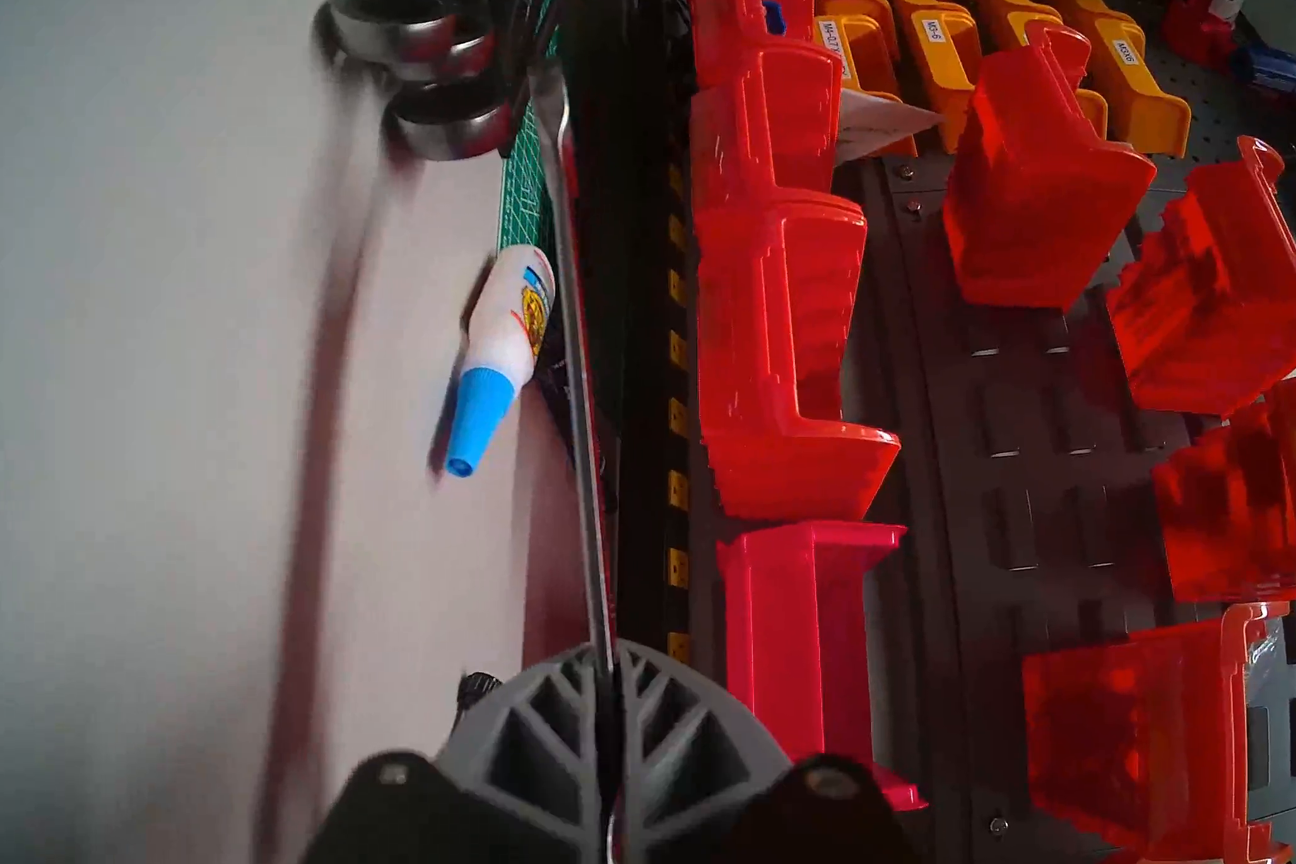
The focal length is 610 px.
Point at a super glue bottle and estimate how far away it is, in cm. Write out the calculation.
Location: (516, 296)
Edge pixels: (467, 352), (531, 372)
Apparent size = √((531 - 467)² + (372 - 352)²) = 67 px
Actual size ≈ 2.3 cm
Depth = focal length × actual size / apparent size = 610 × 2.3 / 67 = 20.9 cm
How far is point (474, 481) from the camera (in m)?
0.225
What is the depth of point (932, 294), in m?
0.416
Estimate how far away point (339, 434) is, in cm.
14.7
